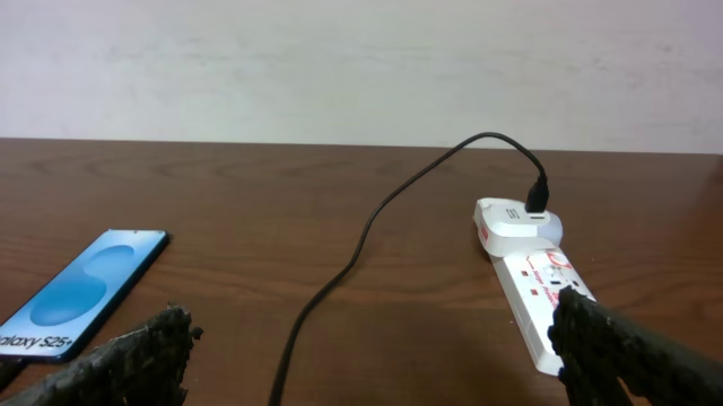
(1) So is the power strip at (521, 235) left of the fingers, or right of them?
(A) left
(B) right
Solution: B
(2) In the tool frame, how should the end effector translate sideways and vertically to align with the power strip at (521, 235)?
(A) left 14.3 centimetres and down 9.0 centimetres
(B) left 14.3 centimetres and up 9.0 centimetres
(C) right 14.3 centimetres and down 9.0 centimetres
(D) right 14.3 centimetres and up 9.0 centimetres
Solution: C
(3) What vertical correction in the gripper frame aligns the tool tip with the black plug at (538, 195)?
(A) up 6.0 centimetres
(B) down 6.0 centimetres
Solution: B
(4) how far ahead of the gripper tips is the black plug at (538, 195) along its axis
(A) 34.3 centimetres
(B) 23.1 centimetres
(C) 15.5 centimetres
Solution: B
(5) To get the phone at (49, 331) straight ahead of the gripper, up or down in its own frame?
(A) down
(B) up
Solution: A
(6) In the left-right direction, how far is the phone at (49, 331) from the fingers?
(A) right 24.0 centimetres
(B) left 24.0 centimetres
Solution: B
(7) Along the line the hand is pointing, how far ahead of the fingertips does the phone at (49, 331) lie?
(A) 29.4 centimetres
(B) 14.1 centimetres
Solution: B
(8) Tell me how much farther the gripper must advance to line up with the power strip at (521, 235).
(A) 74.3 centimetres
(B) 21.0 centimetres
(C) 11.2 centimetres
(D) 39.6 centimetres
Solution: B
